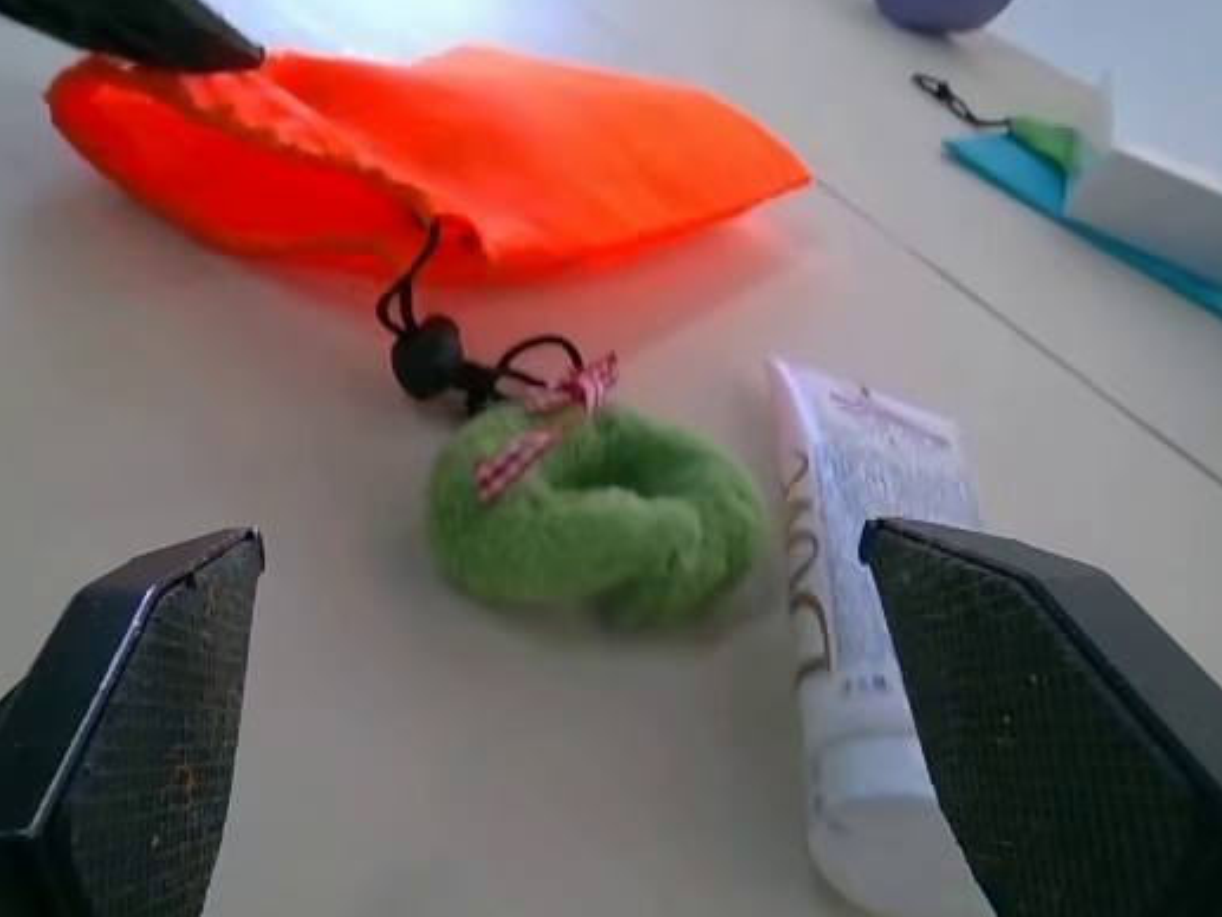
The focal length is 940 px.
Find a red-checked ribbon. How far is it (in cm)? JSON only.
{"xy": [585, 388], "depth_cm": 20.3}
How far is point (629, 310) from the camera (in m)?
0.273
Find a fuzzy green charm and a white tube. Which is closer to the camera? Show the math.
Fuzzy green charm: at (637, 521), depth ≈ 17.3 cm
White tube: at (861, 454), depth ≈ 21.5 cm
Depths: 17.3 < 21.5
Answer: fuzzy green charm
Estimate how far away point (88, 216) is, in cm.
23.9
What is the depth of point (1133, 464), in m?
0.280
